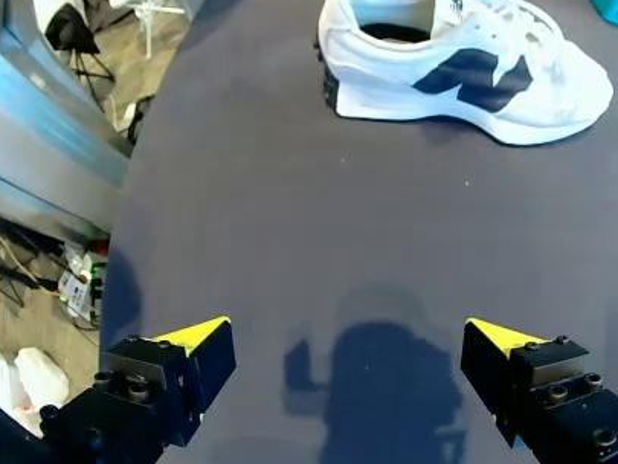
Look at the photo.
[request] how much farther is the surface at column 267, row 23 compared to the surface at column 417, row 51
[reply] About 15.6 cm further away.
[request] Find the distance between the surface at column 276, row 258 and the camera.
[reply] Around 26.7 cm.
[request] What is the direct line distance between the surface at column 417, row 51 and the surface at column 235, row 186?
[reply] 19.6 cm or so.
